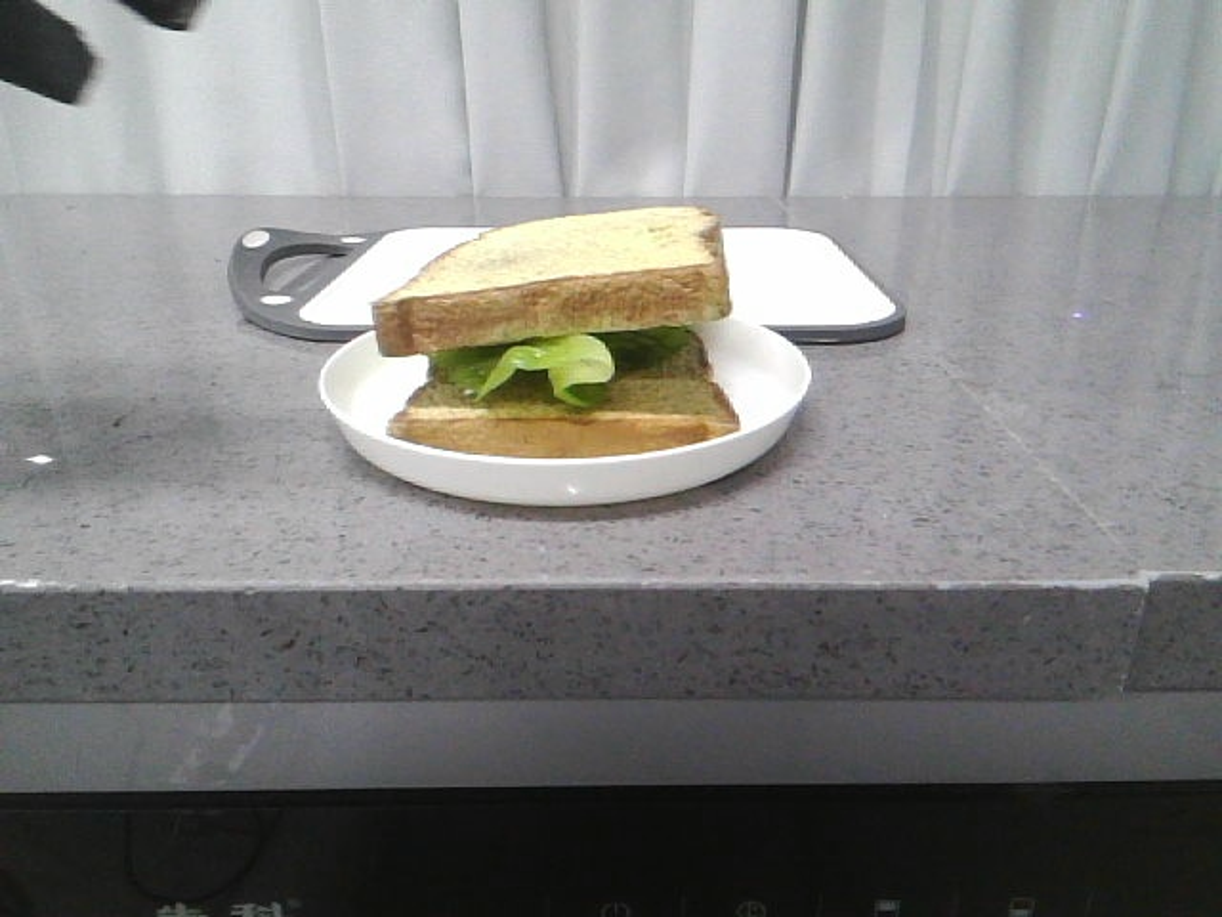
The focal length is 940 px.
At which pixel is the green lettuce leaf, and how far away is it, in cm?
(482, 369), 31.6 cm
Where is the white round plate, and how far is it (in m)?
(361, 388), 0.371 m
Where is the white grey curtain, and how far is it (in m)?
(195, 100), 0.830 m
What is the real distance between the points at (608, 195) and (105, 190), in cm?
45.3
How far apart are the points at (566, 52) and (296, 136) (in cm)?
25.1
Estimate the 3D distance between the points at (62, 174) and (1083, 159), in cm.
92.3
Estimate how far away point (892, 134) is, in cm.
84.0
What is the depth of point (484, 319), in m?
0.297
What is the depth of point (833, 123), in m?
0.821
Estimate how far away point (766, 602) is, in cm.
26.0
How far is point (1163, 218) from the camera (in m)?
0.872
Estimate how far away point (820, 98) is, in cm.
80.7
